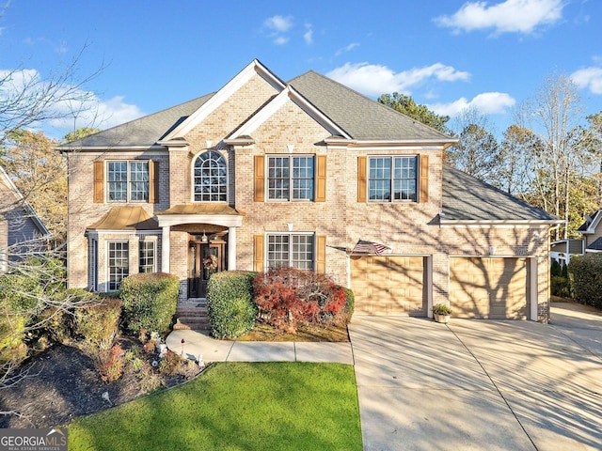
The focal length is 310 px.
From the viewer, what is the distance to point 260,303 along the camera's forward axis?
356 inches

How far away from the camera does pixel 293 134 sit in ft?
37.0

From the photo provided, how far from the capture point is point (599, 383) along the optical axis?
7.05 metres

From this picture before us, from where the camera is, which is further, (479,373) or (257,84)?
(257,84)

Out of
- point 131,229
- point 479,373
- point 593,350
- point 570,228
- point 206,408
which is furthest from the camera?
point 570,228

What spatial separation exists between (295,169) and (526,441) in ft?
30.5

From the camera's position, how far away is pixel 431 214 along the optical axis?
1156 centimetres

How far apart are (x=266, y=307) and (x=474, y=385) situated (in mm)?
5413

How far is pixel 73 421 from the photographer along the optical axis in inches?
217

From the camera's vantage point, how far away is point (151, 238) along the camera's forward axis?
39.0ft

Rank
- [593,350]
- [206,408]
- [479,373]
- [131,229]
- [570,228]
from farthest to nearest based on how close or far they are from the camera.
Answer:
[570,228], [131,229], [593,350], [479,373], [206,408]

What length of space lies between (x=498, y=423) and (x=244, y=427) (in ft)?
14.8

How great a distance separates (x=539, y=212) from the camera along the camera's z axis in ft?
37.4

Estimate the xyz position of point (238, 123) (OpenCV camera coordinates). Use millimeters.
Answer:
(-2353, -3840, 11719)

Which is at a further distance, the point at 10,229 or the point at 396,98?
the point at 396,98

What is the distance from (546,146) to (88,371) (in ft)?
102

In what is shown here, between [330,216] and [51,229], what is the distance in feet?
47.6

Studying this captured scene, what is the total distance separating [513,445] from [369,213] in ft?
25.7

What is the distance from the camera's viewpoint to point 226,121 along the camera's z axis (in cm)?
1174

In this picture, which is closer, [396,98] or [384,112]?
[384,112]

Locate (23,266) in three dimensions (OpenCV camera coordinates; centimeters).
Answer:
(-433, 64, 487)

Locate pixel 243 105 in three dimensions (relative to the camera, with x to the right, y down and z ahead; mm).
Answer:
(-2181, -4521, 11742)

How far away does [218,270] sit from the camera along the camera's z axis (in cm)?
1180
